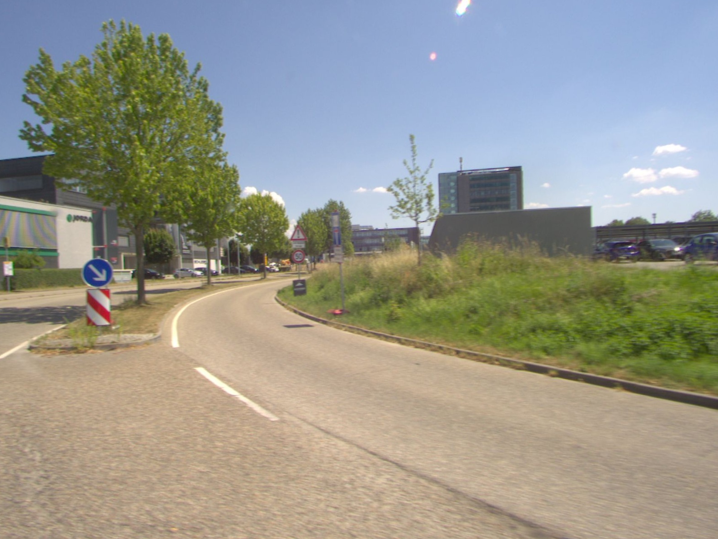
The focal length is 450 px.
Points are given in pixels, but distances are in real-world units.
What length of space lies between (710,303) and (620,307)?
1.17 m

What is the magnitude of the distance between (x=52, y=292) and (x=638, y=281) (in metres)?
29.7

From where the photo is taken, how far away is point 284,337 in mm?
10213

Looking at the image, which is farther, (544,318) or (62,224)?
(62,224)

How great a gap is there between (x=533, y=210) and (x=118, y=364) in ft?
49.0

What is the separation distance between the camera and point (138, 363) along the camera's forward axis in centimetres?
727

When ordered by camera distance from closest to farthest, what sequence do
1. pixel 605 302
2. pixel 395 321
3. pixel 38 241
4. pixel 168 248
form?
pixel 605 302 < pixel 395 321 < pixel 38 241 < pixel 168 248

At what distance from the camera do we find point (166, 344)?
362 inches

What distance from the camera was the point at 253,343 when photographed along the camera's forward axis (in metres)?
9.38

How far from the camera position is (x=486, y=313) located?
31.0 feet

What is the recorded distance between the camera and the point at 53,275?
32139 mm

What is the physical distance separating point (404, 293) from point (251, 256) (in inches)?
2586

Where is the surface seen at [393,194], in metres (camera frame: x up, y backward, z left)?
(2.10, -13.20, -0.99)

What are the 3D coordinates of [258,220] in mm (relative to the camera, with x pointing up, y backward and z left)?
(4587, -42598, 9659)

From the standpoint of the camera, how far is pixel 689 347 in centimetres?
631

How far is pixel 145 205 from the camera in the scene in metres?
15.0

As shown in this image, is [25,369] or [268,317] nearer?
[25,369]

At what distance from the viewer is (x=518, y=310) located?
30.0 feet

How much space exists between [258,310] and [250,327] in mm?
4864

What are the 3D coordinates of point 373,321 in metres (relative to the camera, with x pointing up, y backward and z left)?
(-1.27, -11.39, -0.35)

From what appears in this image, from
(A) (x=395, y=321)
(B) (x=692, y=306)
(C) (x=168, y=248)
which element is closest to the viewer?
(B) (x=692, y=306)

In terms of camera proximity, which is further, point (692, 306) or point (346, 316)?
point (346, 316)

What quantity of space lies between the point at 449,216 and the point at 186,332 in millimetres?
10848
